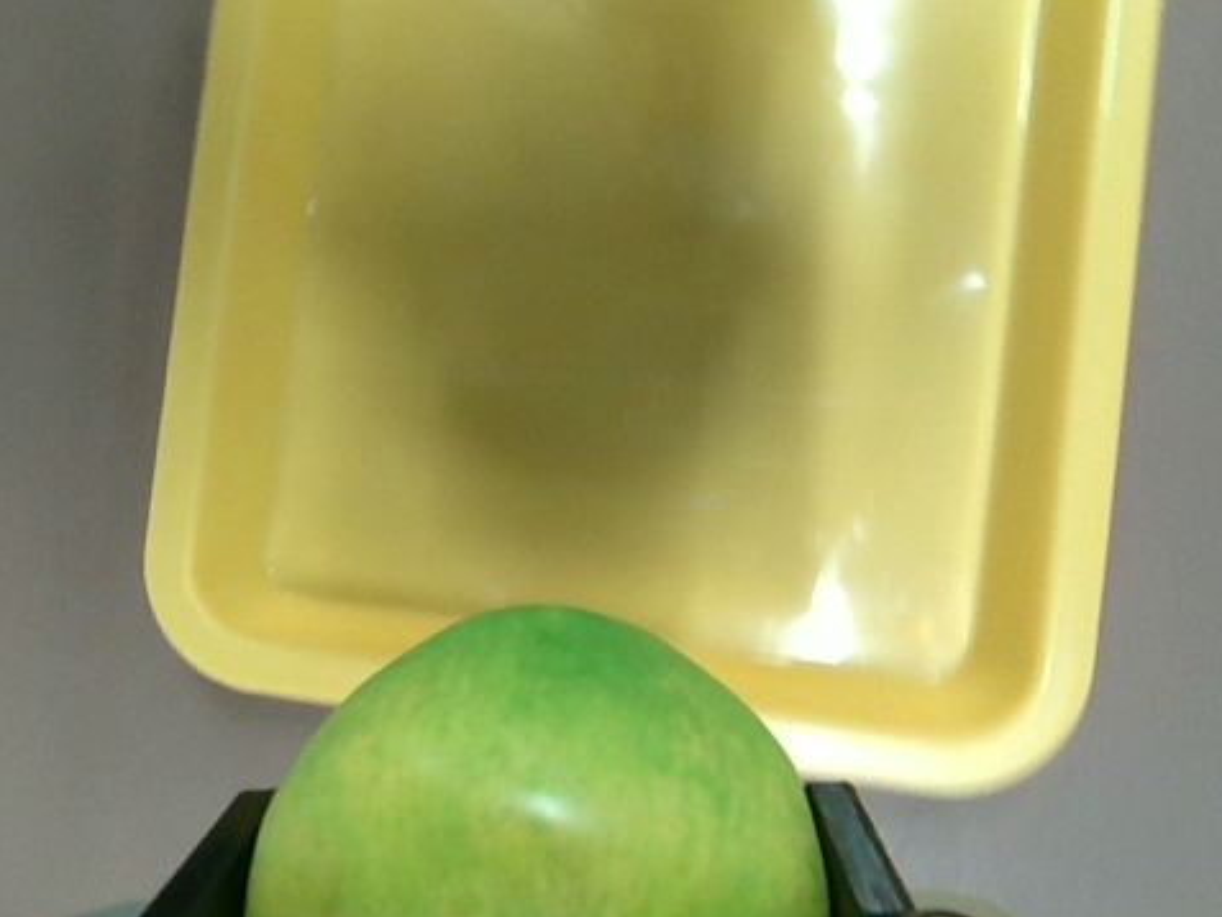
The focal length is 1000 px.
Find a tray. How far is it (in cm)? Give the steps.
Pixel: (662, 257)
Edges: (187, 226), (1127, 321)
Size in pixels = √((1127 - 187)² + (321 - 226)²) = 945 px
Real size ≈ 26.1 cm
Distance = focal length × real size / size in pixels = 1000 × 26.1 / 945 = 27.6 cm
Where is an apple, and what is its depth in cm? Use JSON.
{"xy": [536, 851], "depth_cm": 11.1}
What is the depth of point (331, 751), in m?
0.125
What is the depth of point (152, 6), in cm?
32.2
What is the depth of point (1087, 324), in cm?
26.2
